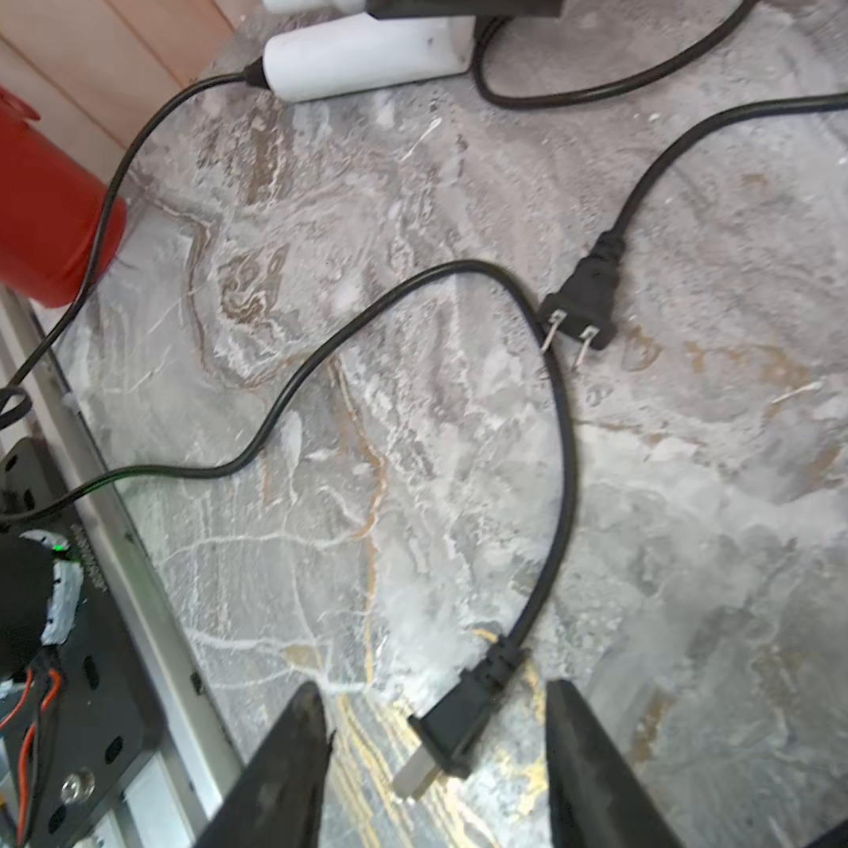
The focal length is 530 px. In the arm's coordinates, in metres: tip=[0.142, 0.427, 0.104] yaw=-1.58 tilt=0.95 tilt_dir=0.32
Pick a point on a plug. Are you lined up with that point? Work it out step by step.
Plug: at (577, 307)
Going straight down, the gripper lands at: (554, 692)
Gap right in the picture ≈ 0.022 m
Gap up in the picture ≈ 0.114 m
Picture right, in the arm's axes = (cos(yaw), sin(yaw)) = (cos(-1.58), sin(-1.58)) = (-0.009, -1.000)
Picture up, in the arm's axes = (-sin(yaw), cos(yaw)) = (1.000, -0.009)
Move = gap right × picture right + gap up × picture up = 0.022 × (-0.009, -1.000) + 0.114 × (1.000, -0.009) = (0.114, -0.023) m
Goal = tip + move = (0.142, 0.427) + (0.114, -0.023) = (0.256, 0.404) m
Length of the move = √(0.114² + (-0.023)²) = 0.116 m
Lined up (within 0.02 m)? 0.116 ≥ 0.02, so no
